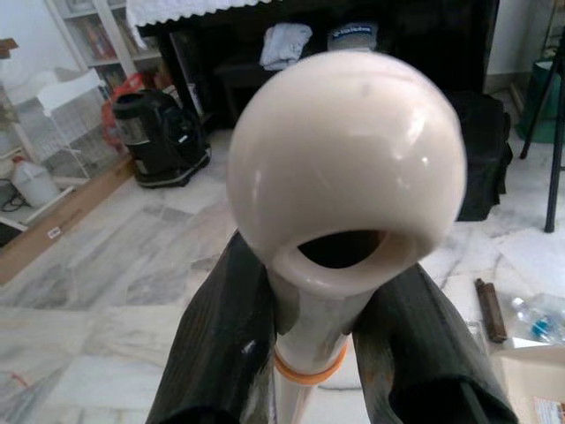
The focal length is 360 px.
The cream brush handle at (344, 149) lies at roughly 5.0 cm from the camera.
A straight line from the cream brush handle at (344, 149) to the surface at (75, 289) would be 138.4 cm long.
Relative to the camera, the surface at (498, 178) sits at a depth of 104.0 cm.
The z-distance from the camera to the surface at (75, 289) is 119.6 cm.
